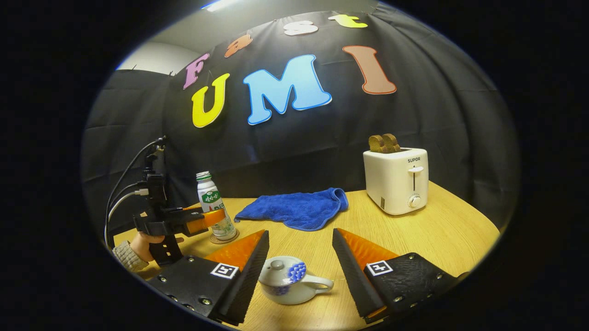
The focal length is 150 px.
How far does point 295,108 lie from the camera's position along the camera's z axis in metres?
0.54

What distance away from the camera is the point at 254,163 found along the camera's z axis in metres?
0.63

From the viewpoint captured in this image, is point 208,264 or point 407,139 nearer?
point 208,264

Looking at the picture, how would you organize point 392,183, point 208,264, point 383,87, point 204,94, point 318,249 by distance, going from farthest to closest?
point 204,94 > point 383,87 > point 392,183 > point 318,249 > point 208,264

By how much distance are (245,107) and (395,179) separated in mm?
652

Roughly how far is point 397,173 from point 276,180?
47.4 cm

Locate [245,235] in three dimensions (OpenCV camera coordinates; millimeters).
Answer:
(-128, 194, 333)

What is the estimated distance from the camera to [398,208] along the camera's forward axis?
0.27 m

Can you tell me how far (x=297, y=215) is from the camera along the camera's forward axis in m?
0.39

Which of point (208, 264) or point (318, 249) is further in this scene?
point (318, 249)

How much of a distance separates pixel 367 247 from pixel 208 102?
90.5 centimetres

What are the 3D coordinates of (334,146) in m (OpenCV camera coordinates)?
(0.149, -0.101, 0.533)

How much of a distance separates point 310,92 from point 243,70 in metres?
0.41

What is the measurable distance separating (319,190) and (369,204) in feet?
0.76

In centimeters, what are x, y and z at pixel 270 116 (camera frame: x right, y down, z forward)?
(-10.1, -25.3, 56.8)

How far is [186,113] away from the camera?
2.116ft

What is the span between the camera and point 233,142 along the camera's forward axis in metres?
0.64

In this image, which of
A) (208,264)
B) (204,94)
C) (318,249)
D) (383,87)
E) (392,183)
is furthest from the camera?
(204,94)

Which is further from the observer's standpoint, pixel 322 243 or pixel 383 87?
pixel 383 87

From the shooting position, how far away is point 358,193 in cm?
50.9

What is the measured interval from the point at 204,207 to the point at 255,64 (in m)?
0.75

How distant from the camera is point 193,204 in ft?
2.39

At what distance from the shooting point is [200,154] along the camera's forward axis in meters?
0.69
